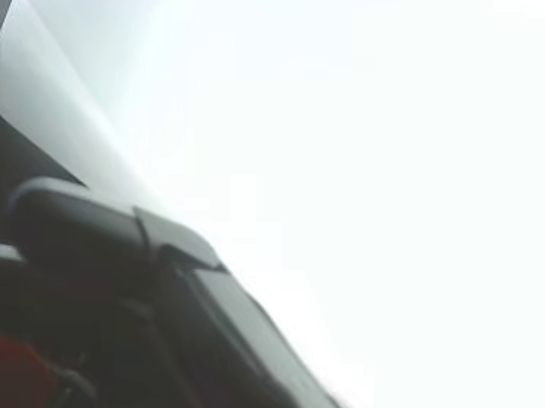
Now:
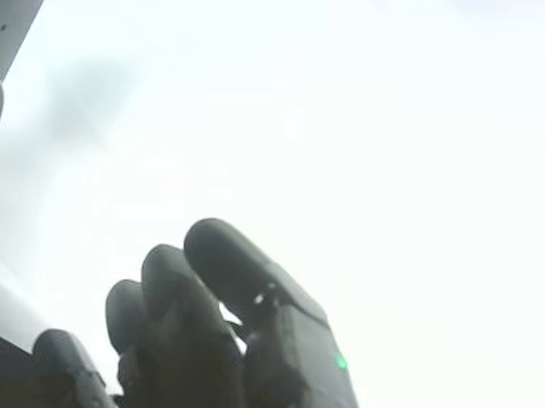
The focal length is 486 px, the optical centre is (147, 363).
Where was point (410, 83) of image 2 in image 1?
out of view
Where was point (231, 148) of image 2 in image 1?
out of view
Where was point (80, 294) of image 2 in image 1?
[173, 134]
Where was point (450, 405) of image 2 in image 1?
out of view
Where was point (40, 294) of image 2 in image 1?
[125, 127]
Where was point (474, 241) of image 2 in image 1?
out of view
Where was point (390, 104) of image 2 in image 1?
out of view
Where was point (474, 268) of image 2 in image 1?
out of view
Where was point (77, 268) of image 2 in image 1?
[175, 95]
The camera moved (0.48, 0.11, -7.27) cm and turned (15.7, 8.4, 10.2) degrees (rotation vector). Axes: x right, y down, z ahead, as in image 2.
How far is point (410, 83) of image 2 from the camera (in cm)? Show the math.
In image 1: out of view, so can't triangulate
Depth by eye ≈ 30.9 cm
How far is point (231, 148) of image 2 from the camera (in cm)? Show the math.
In image 1: out of view, so can't triangulate
Depth by eye ≈ 37.5 cm
